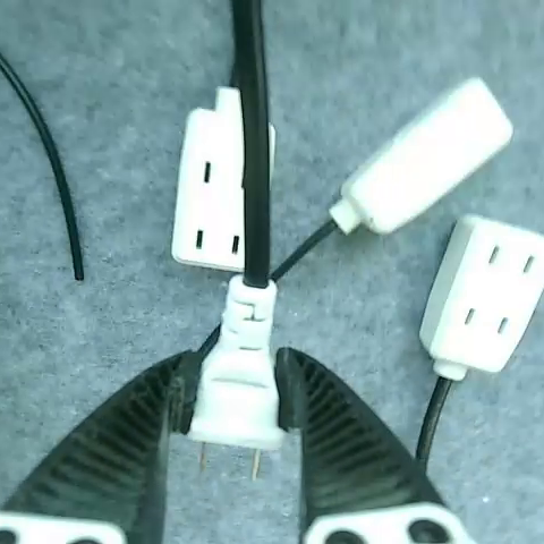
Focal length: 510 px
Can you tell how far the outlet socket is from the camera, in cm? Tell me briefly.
Somewhere near 16.2 centimeters.
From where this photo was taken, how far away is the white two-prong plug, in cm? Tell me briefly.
Roughly 11.7 centimeters from the viewpoint.
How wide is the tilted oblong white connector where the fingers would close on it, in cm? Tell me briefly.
Maybe 2.4 centimeters.
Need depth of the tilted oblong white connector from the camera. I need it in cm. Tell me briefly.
Roughly 15.1 centimeters.
